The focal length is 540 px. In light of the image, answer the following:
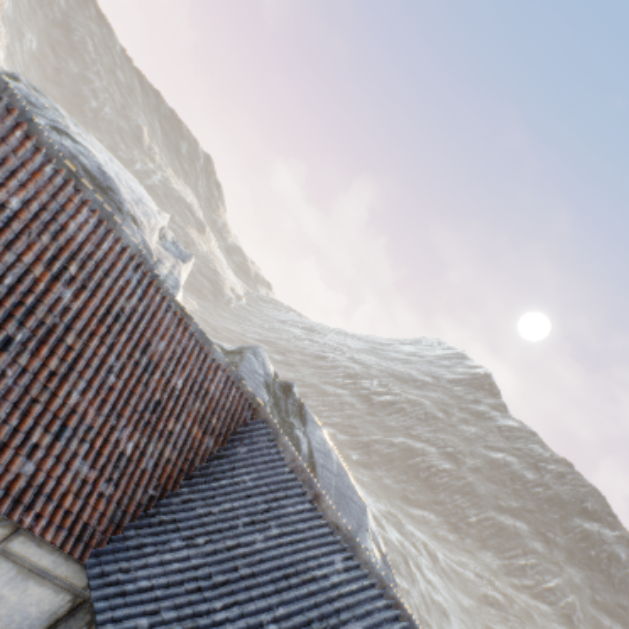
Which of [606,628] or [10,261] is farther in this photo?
[606,628]

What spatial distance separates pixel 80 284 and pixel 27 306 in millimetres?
924

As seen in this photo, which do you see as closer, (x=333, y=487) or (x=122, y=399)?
(x=122, y=399)

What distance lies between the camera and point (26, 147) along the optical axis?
23.6ft

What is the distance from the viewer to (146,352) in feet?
28.5

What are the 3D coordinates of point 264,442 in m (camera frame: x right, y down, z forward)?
(-1.00, 2.52, 10.46)

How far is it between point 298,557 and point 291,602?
766mm

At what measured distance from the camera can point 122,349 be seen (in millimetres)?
8264

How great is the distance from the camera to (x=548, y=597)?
77718mm

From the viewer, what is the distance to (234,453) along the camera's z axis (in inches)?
393

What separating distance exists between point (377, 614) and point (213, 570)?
2366 millimetres

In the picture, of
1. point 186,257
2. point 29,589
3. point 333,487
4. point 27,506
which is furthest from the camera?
point 186,257

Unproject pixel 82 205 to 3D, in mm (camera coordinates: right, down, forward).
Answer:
(-3460, -1599, 7907)

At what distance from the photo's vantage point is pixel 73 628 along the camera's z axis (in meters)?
7.61

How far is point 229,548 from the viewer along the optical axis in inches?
313

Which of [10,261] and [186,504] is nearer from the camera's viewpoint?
[10,261]

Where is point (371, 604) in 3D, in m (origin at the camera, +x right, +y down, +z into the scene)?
(0.78, 4.10, 7.56)

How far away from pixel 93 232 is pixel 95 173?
59.2 feet

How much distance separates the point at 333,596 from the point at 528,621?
7474cm

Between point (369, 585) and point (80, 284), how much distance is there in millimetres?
6071

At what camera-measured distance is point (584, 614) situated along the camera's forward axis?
78525mm

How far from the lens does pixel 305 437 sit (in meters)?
26.5

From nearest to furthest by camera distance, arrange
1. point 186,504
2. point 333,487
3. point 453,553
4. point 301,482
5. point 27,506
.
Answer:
point 27,506 → point 186,504 → point 301,482 → point 333,487 → point 453,553
